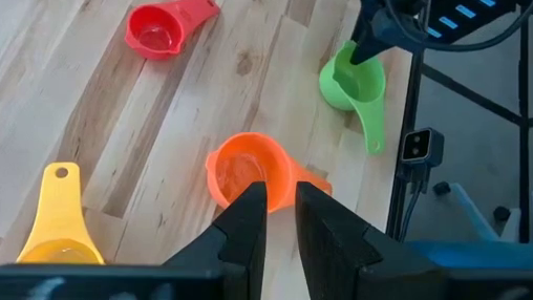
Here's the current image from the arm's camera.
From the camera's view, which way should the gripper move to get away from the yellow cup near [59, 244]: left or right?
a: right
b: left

a: right

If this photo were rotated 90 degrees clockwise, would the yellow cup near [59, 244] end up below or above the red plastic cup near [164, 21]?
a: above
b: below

a: above

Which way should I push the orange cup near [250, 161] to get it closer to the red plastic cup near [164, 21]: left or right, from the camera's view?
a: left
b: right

a: left

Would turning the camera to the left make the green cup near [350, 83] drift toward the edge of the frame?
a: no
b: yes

b: yes

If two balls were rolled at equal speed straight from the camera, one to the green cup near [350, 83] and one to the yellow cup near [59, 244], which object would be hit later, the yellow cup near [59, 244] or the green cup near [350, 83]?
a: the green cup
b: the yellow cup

a: the green cup

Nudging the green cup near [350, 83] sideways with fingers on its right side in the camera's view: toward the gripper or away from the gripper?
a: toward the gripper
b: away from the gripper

a: toward the gripper

